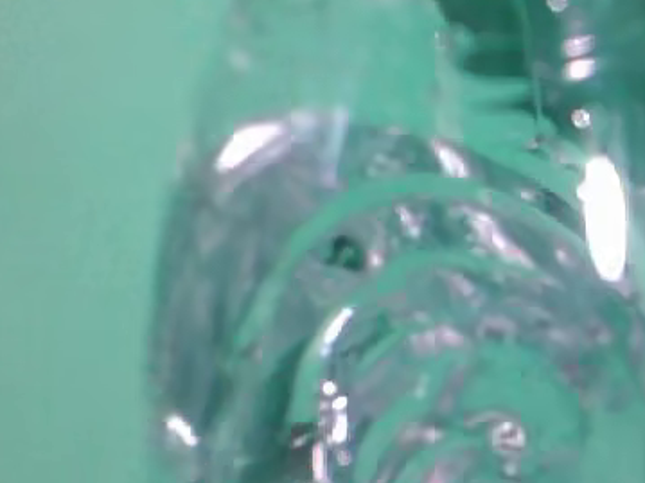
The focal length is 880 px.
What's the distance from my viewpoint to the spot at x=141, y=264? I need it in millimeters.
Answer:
About 309 millimeters.
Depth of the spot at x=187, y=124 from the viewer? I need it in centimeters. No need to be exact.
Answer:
Around 36 centimeters.
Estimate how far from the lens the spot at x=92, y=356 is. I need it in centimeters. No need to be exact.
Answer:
It's about 28 centimeters away.
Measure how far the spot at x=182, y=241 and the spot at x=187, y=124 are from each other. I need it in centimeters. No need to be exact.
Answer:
About 5 centimeters.
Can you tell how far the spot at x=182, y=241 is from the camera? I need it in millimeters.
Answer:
That's 330 millimeters.
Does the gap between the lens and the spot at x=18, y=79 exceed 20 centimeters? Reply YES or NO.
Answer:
YES.
